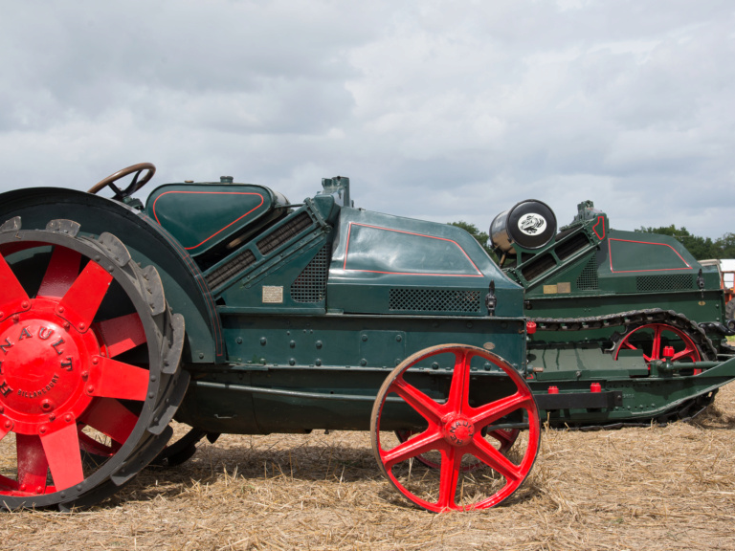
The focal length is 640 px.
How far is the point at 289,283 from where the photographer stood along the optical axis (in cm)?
430

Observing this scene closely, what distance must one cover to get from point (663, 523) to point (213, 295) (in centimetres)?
313

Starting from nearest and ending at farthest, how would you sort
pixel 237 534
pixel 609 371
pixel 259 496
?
pixel 237 534, pixel 259 496, pixel 609 371

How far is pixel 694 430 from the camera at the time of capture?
23.5 ft

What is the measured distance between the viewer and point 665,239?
31.1 ft

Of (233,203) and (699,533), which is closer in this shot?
(699,533)

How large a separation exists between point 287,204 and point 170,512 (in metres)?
2.24

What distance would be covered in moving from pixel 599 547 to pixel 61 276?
357 cm

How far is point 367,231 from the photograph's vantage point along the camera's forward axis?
177 inches

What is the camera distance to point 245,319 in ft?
14.0

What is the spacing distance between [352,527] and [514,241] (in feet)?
20.6

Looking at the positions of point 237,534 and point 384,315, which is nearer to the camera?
point 237,534

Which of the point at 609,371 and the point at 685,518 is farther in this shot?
the point at 609,371

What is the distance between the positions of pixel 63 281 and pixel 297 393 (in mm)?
1679

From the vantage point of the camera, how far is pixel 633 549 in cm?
340

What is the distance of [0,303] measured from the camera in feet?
12.6

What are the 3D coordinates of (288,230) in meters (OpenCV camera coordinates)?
(-0.55, -0.31, 4.38)

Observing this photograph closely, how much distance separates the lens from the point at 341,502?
4.11m

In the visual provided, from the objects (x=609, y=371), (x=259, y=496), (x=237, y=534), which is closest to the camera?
(x=237, y=534)

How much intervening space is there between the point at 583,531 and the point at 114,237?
10.6ft

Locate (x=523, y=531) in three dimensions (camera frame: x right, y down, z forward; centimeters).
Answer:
(87, 143, 359)

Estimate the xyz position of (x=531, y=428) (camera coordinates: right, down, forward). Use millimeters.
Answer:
(1033, 963, 4062)

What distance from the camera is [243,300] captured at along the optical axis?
4272mm
